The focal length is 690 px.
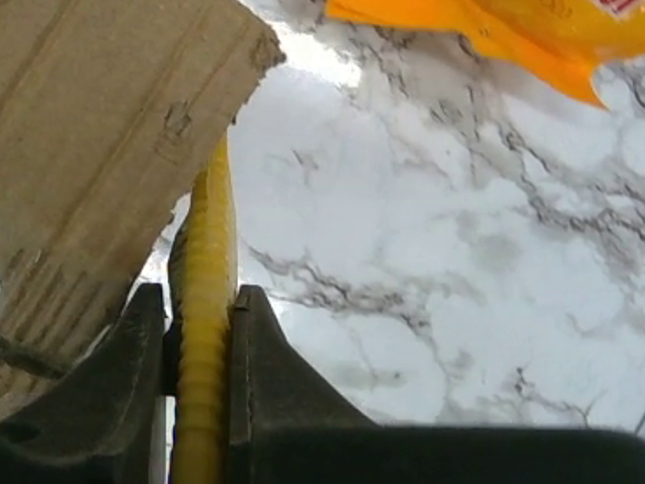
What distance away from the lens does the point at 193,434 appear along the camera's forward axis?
3.77 inches

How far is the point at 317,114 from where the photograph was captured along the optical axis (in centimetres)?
31.5

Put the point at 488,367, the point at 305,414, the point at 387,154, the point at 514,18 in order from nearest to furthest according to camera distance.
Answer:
1. the point at 305,414
2. the point at 514,18
3. the point at 387,154
4. the point at 488,367

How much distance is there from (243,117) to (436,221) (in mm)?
109

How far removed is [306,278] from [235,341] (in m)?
0.227

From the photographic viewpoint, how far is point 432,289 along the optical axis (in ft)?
1.175

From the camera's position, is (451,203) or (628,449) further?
(451,203)

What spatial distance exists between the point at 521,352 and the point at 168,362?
0.987 ft

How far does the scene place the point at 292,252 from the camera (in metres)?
0.331

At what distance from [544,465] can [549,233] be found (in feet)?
1.139

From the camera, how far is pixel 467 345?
374 millimetres

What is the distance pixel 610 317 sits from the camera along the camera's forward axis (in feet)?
1.291

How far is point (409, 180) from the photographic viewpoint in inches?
13.27

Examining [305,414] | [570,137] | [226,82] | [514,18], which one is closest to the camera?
[305,414]

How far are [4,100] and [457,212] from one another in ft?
0.881

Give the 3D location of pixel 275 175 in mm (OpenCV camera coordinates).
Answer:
(-22, -31, 318)

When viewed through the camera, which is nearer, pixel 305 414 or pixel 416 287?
pixel 305 414

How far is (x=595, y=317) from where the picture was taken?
0.391 meters

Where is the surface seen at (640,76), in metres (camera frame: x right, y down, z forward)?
(0.155, -0.082, 0.354)

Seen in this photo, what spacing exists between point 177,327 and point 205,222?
0.027 m

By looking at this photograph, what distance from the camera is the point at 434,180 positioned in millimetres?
340

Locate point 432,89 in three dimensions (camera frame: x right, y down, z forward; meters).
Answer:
(0.051, -0.071, 0.326)

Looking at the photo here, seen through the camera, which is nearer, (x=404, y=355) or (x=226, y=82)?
(x=226, y=82)
